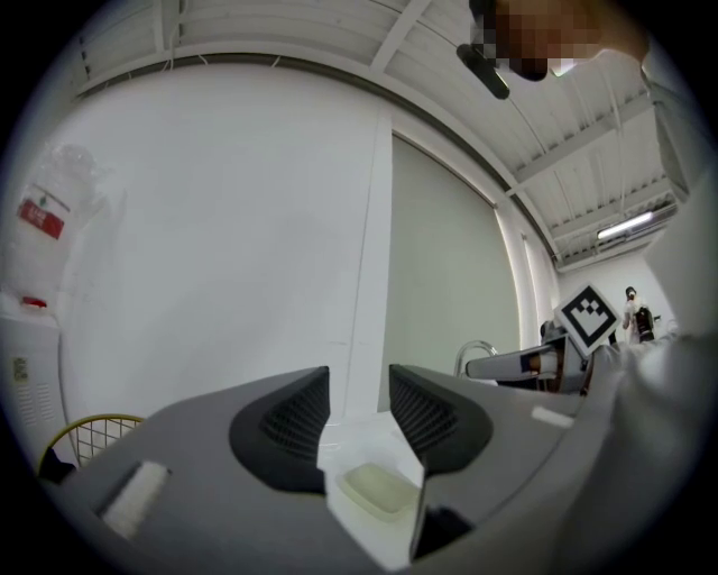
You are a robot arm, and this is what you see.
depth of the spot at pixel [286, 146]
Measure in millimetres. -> 482 mm.
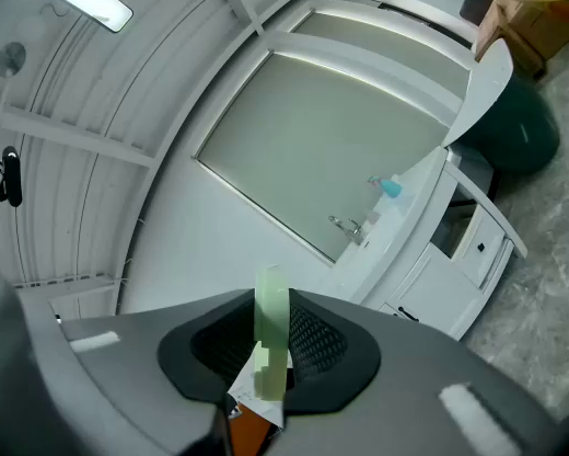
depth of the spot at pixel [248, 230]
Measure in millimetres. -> 1248 mm.
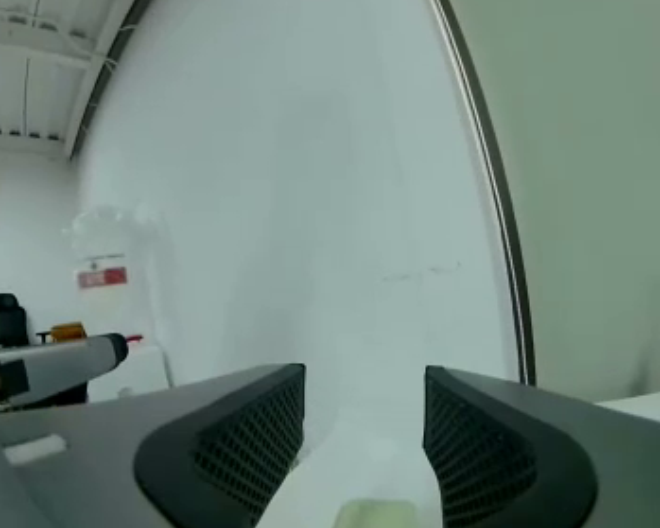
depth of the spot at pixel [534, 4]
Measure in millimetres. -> 315 mm.
